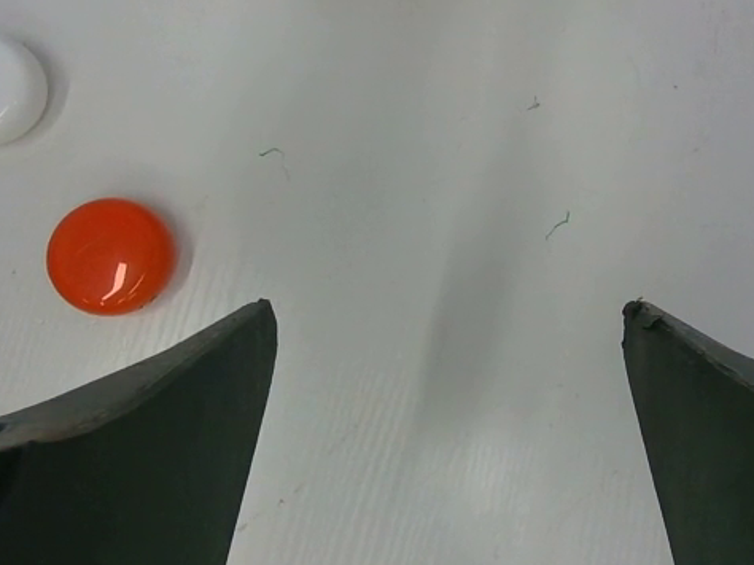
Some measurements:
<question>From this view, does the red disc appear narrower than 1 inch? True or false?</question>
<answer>false</answer>
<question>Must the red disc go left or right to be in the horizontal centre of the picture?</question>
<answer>right</answer>
